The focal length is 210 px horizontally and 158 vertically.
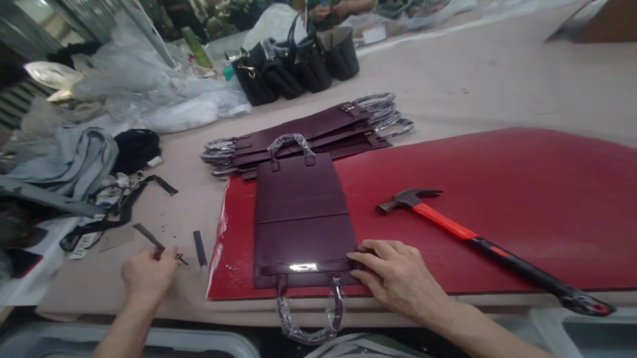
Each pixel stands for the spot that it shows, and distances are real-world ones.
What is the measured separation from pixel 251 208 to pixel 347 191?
20.8cm

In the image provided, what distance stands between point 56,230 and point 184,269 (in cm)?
43.3

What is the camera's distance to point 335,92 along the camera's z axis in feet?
2.741

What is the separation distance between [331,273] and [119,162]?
2.709 feet

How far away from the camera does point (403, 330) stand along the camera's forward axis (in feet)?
1.069

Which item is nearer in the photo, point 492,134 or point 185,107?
point 492,134

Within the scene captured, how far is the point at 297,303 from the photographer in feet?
0.961

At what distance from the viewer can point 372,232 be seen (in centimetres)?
37.3

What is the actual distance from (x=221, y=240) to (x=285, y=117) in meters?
0.584

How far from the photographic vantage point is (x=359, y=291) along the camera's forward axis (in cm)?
29.7

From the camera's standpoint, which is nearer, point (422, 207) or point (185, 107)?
point (422, 207)

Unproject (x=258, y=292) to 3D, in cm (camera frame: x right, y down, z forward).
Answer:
(-9.7, 24.7, 30.4)

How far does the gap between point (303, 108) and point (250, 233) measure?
2.011 ft

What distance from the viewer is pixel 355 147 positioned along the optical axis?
1.801ft

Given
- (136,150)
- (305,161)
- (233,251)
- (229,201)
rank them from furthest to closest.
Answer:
(136,150)
(305,161)
(229,201)
(233,251)

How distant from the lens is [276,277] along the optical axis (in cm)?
31.5

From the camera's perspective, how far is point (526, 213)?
1.236 ft

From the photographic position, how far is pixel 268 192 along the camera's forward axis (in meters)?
0.457

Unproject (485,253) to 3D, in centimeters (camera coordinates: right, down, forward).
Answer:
(23.2, 14.4, 32.6)

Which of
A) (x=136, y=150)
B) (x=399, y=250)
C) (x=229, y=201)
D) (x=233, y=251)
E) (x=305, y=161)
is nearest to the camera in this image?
(x=399, y=250)

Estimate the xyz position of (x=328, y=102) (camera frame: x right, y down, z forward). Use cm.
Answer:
(2.5, -33.4, 79.1)

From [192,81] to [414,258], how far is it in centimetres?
103.9

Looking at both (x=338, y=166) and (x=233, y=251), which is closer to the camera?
(x=233, y=251)
